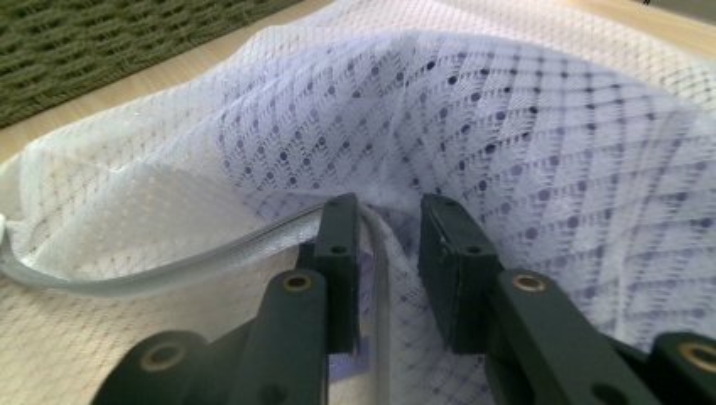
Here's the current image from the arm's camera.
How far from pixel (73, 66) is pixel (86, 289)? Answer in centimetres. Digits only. 16.5
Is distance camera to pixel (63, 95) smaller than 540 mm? yes
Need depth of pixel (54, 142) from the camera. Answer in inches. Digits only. 7.5
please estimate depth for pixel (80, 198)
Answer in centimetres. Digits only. 18.1
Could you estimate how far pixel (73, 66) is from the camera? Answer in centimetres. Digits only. 24.0
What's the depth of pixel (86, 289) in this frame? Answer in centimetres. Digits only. 16.0
